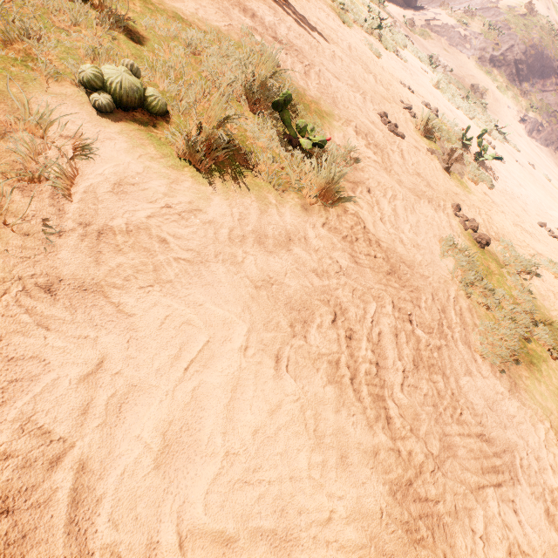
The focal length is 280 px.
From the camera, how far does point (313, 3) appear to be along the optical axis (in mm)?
7629

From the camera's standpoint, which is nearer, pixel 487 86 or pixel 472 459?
pixel 472 459

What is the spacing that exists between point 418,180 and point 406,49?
44.2 feet

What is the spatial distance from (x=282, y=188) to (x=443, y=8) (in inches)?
1328

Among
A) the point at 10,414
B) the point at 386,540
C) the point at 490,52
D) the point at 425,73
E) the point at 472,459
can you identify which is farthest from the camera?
the point at 490,52

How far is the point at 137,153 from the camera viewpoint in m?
1.81

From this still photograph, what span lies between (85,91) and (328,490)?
2796 mm

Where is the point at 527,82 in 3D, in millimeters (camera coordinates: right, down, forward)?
(21789, -17210, 24422)

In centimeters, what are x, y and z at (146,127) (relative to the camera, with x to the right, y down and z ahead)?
(-94, -107, 198)

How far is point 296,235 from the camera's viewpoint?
2.20 metres

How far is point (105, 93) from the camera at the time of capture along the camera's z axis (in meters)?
1.80

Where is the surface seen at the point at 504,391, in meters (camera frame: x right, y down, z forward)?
(2.02, 1.01, 2.50)

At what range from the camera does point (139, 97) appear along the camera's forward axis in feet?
6.30

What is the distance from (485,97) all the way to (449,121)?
1770cm

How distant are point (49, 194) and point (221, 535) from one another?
1721 mm

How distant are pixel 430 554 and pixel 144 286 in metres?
1.98

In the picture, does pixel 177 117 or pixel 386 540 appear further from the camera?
pixel 177 117

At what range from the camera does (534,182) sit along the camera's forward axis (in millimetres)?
11555

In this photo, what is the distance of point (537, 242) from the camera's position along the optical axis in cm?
608

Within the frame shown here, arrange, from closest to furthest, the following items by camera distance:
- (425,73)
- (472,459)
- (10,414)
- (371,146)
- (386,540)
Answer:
(10,414) < (386,540) < (472,459) < (371,146) < (425,73)

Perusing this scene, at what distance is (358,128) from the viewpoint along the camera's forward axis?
421 cm

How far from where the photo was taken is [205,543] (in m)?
1.04

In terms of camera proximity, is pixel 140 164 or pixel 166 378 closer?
pixel 166 378
